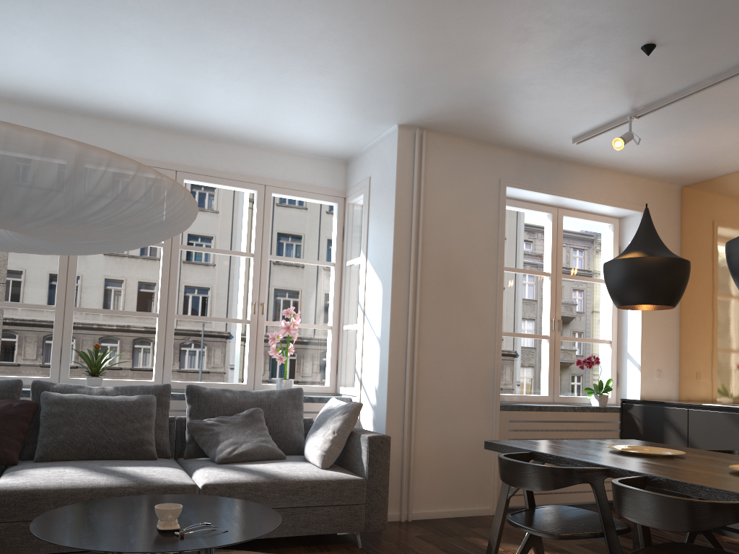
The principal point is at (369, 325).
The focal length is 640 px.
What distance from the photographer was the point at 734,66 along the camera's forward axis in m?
3.51

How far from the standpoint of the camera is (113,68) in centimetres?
387

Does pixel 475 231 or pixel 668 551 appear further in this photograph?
pixel 475 231

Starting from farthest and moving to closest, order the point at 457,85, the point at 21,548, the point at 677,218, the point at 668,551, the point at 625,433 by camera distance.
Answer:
the point at 677,218 → the point at 625,433 → the point at 457,85 → the point at 21,548 → the point at 668,551

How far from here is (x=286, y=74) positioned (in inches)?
152

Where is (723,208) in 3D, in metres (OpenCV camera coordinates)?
(2.95, -0.97, 5.32)

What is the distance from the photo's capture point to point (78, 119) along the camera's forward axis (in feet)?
15.0

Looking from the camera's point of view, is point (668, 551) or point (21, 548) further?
point (21, 548)

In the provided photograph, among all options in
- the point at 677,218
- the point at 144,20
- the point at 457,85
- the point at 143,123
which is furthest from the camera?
the point at 677,218

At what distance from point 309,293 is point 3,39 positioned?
51.7 m

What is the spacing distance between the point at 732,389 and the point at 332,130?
3.78m

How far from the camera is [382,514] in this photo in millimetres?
3745

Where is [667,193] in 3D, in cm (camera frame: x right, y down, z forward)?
(264, -116, 565)

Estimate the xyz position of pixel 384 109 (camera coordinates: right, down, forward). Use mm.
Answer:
(100, -1454, 4299)

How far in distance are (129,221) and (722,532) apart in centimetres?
435

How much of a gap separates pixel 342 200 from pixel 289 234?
51.1 m

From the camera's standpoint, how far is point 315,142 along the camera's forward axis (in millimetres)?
4990

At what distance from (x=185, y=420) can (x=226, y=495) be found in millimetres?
1032

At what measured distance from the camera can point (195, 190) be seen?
57.3 meters

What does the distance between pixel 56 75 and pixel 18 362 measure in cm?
5732

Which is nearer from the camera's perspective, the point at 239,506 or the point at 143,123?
the point at 239,506

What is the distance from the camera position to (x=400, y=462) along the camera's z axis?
4448 millimetres

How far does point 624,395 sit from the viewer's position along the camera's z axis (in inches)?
218
